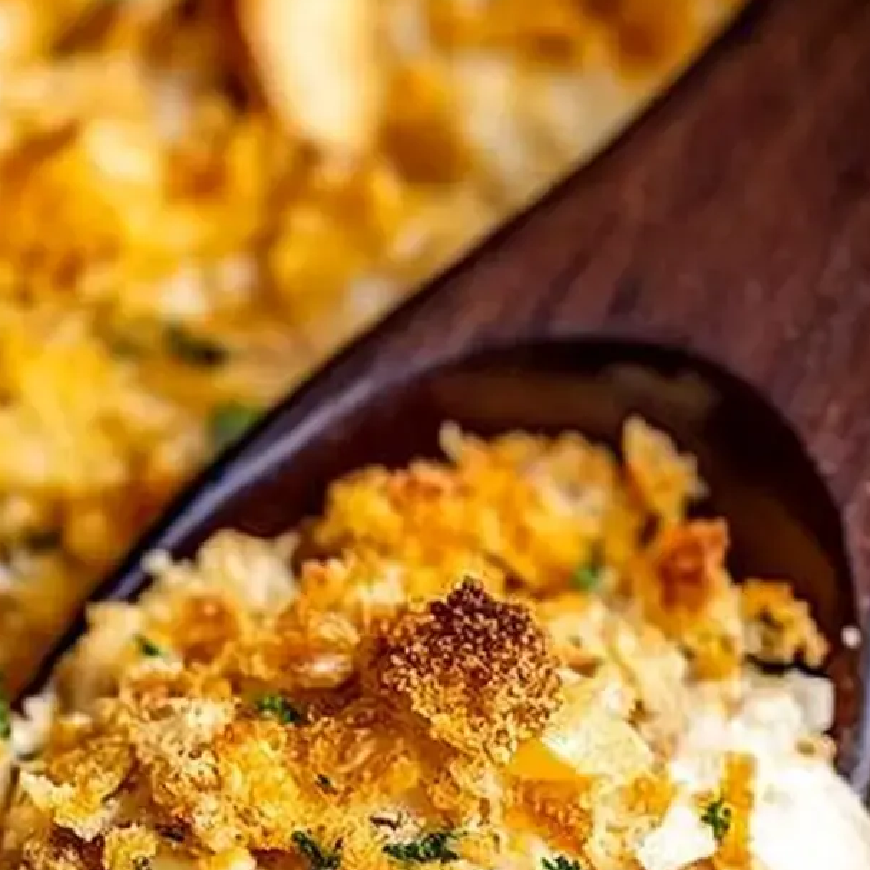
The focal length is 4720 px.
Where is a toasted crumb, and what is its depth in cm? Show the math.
Position in the image: (473, 671)
Opposite edges: (399, 624), (546, 718)
Span in pixels = √((546 - 399)² + (718 - 624)²) = 174 px
Actual span ≈ 1.2 cm
Depth = focal length · actual span / span in pixels = 4720 · 1.2 / 174 = 32.6 cm
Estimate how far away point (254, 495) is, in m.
0.362
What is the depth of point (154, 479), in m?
0.371
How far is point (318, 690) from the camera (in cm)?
32.4
